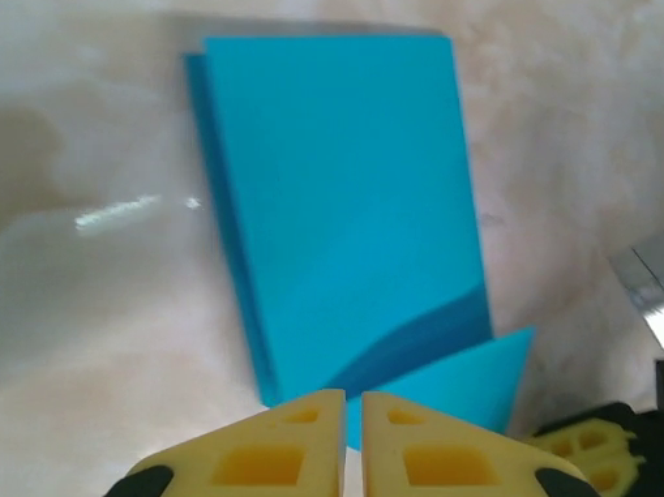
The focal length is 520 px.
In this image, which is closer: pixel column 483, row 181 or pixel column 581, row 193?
pixel column 483, row 181
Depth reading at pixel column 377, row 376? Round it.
17cm, roughly.
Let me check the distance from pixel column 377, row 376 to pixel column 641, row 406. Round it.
18cm
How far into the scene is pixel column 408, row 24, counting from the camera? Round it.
Roughly 17cm.
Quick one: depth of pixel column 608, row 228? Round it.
Roughly 24cm.
